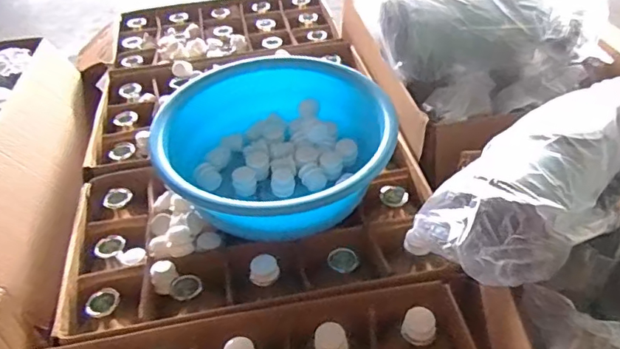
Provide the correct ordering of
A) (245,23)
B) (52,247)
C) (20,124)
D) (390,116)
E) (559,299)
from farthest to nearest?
(245,23)
(20,124)
(52,247)
(390,116)
(559,299)

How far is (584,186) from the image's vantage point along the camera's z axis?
2.120ft

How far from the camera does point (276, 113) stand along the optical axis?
99.5 centimetres

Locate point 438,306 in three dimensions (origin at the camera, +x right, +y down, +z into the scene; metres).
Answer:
(0.172, 0.177, 0.720)

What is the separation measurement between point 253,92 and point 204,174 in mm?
183

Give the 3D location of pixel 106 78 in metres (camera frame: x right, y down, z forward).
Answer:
(-0.480, -0.228, 1.269)

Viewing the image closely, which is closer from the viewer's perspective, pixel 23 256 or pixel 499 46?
pixel 23 256

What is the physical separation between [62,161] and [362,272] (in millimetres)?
649

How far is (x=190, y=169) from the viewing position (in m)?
0.92

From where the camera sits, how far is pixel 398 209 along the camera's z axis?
2.981 feet

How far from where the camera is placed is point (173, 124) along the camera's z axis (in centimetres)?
92.3

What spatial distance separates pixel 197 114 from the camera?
0.95m

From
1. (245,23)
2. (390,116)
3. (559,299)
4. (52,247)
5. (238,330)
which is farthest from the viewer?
(245,23)

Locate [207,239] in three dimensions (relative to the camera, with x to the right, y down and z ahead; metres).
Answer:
(-0.166, 0.106, 0.873)

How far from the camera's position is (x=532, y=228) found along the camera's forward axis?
57.9 cm

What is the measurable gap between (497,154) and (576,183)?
0.10 meters

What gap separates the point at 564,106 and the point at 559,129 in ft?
0.25

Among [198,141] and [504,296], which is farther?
[198,141]

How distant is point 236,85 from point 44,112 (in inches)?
17.74

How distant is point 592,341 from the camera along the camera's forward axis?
0.59 m

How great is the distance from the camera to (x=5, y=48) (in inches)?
49.24

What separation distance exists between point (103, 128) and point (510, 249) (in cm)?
86.2

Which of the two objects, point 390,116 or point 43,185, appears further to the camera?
point 43,185
